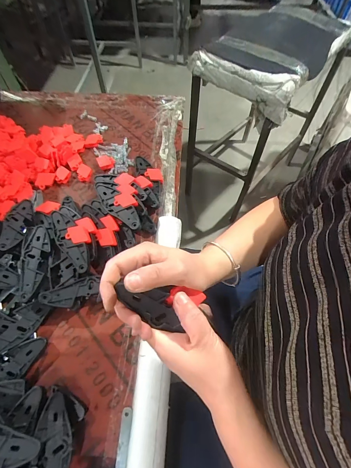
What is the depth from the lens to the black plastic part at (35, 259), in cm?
40.4
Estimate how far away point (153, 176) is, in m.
0.531
